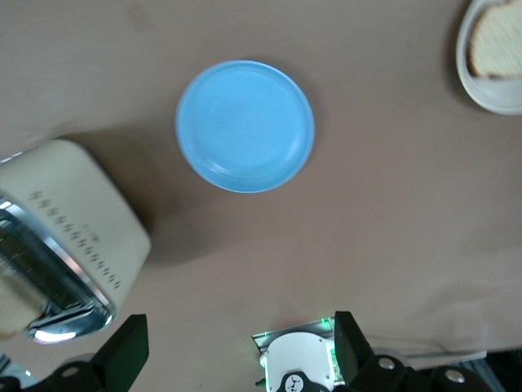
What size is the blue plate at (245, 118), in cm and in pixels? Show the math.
True size ≈ 20.0 cm
Opposite edges: (176, 126), (313, 126)
Size in pixels = 313 - 176 = 137 px
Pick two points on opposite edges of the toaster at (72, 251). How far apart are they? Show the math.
True size ≈ 26.3 cm
Opposite edges: (32, 150), (103, 327)
Size in pixels = √((103 - 32)² + (327 - 150)²) = 191 px
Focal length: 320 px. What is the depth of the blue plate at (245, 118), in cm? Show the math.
Distance = focal length · true size / size in pixels = 320 · 20.0 / 137 = 46.7 cm
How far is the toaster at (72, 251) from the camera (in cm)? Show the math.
Distance = focal length · true size / size in pixels = 320 · 26.3 / 191 = 44.1 cm
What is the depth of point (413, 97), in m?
0.458
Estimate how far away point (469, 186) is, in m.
0.530
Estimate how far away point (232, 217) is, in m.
0.563
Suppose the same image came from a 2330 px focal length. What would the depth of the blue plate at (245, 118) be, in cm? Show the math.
Distance = focal length · true size / size in pixels = 2330 · 20.0 / 137 = 340.1 cm
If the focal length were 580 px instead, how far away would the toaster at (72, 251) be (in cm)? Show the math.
Distance = focal length · true size / size in pixels = 580 · 26.3 / 191 = 79.9 cm
